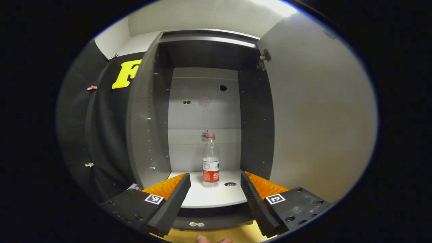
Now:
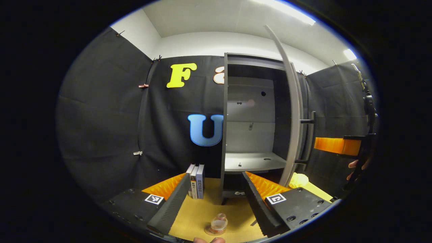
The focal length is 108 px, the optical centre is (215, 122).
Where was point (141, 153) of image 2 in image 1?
[92, 165]
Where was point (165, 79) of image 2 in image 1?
[112, 78]
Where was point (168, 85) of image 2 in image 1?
[113, 86]
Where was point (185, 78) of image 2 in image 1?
[132, 76]
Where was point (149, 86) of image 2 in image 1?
[97, 88]
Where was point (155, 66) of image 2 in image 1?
[108, 65]
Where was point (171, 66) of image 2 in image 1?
[122, 64]
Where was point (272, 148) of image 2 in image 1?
[239, 164]
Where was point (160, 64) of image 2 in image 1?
[113, 63]
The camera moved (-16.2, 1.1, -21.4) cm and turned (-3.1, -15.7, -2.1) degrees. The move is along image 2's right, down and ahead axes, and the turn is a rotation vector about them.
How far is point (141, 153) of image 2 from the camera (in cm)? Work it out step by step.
Match in image 1: (92, 165)
Lens distortion: too large to triangulate
Depth by eye: about 79.9 cm
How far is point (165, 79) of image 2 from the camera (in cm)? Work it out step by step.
Match in image 1: (112, 78)
Lens distortion: too large to triangulate
Depth by eye: about 89.5 cm
